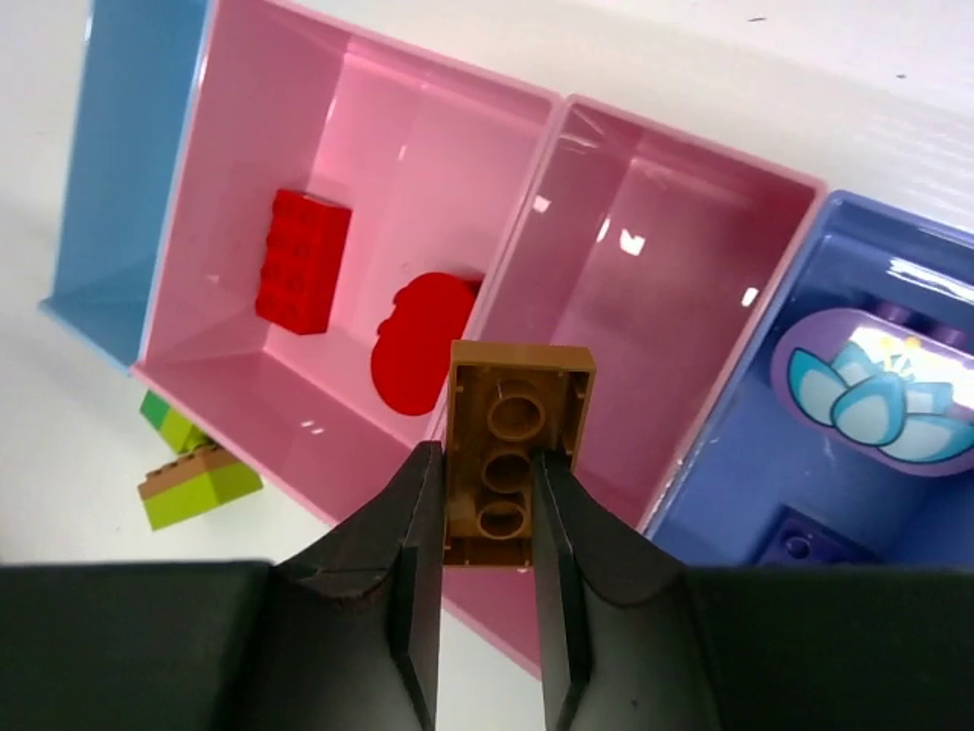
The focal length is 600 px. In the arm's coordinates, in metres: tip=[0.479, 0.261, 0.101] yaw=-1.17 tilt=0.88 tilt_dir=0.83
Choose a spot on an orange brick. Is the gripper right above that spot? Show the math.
Orange brick: at (515, 408)
Going straight down, the gripper lands at: (486, 459)
Offset right in the image ≈ 0.012 m
Offset up in the image ≈ 0.015 m
Image right, in the arm's axes = (cos(yaw), sin(yaw)) = (cos(-1.17), sin(-1.17)) = (0.390, -0.921)
Image up, in the arm's axes = (-sin(yaw), cos(yaw)) = (0.921, 0.390)
Move = offset right · image right + offset up · image up = 0.012 · (0.390, -0.921) + 0.015 · (0.921, 0.390) = (0.018, -0.005) m
New position = tip + move = (0.479, 0.261) + (0.018, -0.005) = (0.497, 0.256) m
Length of the move = √(0.018² + (-0.005)²) = 0.019 m
Lined up (within 0.02 m)? 0.019 < 0.02, so yes
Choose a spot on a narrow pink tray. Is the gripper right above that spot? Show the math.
Narrow pink tray: at (670, 274)
Going straight down, the gripper lands at: (486, 459)
Offset right in the image ≈ 0.024 m
Offset up in the image ≈ 0.053 m
Image right, in the arm's axes = (cos(yaw), sin(yaw)) = (cos(-1.17), sin(-1.17)) = (0.390, -0.921)
Image up, in the arm's axes = (-sin(yaw), cos(yaw)) = (0.921, 0.390)
Move = offset right · image right + offset up · image up = 0.024 · (0.390, -0.921) + 0.053 · (0.921, 0.390) = (0.058, -0.001) m
New position = tip + move = (0.479, 0.261) + (0.058, -0.001) = (0.537, 0.260) m
Length of the move = √(0.058² + (-0.001)²) = 0.058 m
Lined up (within 0.02 m)? 0.058 ≥ 0.02, so no
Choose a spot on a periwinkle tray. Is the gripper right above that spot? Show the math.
Periwinkle tray: at (741, 457)
Going straight down, the gripper lands at: (486, 459)
Offset right in the image ≈ 0.051 m
Offset up in the image ≈ -0.015 m
Image right, in the arm's axes = (cos(yaw), sin(yaw)) = (cos(-1.17), sin(-1.17)) = (0.390, -0.921)
Image up, in the arm's axes = (-sin(yaw), cos(yaw)) = (0.921, 0.390)
Move = offset right · image right + offset up · image up = 0.051 · (0.390, -0.921) + (-0.015) · (0.921, 0.390) = (0.006, -0.053) m
New position = tip + move = (0.479, 0.261) + (0.006, -0.053) = (0.485, 0.208) m
Length of the move = √(0.006² + (-0.053)²) = 0.053 m
Lined up (within 0.02 m)? 0.053 ≥ 0.02, so no
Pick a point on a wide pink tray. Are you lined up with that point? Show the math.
Wide pink tray: at (413, 183)
Going straight down, the gripper lands at: (486, 459)
Offset right in the image ≈ -0.090 m
Offset up in the image ≈ 0.098 m
Image right, in the arm's axes = (cos(yaw), sin(yaw)) = (cos(-1.17), sin(-1.17)) = (0.390, -0.921)
Image up, in the arm's axes = (-sin(yaw), cos(yaw)) = (0.921, 0.390)
Move = offset right · image right + offset up · image up = -0.090 · (0.390, -0.921) + 0.098 · (0.921, 0.390) = (0.055, 0.121) m
New position = tip + move = (0.479, 0.261) + (0.055, 0.121) = (0.534, 0.382) m
Length of the move = √(0.055² + 0.121²) = 0.133 m
Lined up (within 0.02 m)? 0.133 ≥ 0.02, so no
